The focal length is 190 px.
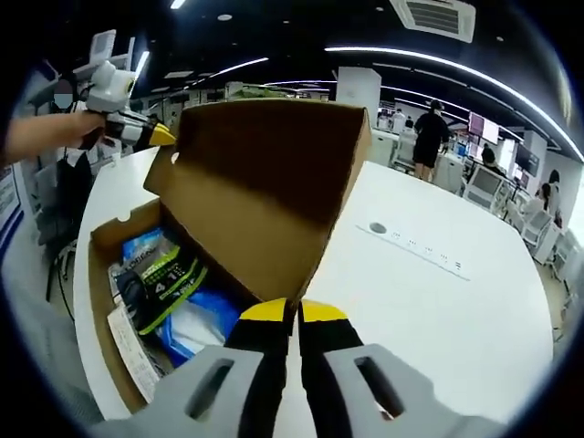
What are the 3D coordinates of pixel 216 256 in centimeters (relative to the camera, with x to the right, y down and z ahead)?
(-7.5, 4.1, 17.7)

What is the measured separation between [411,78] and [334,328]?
631.5cm

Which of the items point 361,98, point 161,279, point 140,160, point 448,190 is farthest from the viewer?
point 361,98

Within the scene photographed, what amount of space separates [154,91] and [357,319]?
7518 mm

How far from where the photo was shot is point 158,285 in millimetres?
177

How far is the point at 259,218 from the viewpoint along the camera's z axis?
17.0cm

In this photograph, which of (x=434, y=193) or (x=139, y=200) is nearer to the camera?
(x=139, y=200)

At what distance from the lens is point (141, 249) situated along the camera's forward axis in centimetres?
24.2

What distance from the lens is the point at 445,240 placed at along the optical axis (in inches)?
14.34

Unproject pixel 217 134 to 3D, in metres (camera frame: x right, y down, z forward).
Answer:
(-0.095, -0.103, 0.216)

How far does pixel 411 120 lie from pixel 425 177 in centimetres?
331.3

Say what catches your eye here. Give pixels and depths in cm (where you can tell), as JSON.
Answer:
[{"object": "paper slip", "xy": [132, 347]}, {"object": "blue-and-white soft bag", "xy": [196, 321], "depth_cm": 15.5}, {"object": "green-and-black pack", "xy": [164, 278], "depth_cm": 18.7}, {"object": "small round disc", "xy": [376, 228], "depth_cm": 39.8}, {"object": "table", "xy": [438, 301], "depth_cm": 22.3}, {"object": "box", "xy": [96, 301]}]

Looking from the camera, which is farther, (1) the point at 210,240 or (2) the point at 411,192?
(2) the point at 411,192

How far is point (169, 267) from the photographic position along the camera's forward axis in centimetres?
20.5

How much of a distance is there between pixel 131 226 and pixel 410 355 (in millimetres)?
459

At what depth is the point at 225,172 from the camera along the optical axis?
0.678 feet

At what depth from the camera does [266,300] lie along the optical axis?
0.463 feet

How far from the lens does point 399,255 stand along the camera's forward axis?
12.76 inches
